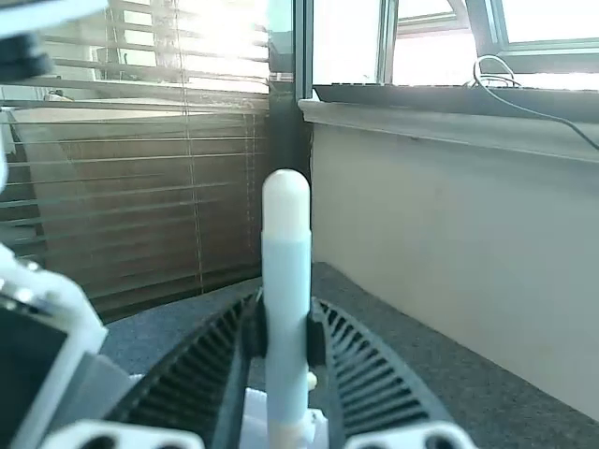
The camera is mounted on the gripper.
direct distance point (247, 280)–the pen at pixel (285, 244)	22.7 in
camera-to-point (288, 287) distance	4.6 in
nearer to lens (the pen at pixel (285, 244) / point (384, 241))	the pen at pixel (285, 244)
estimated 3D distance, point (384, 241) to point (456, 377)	7.7 in
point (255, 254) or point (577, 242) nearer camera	point (577, 242)
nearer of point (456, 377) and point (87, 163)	point (456, 377)
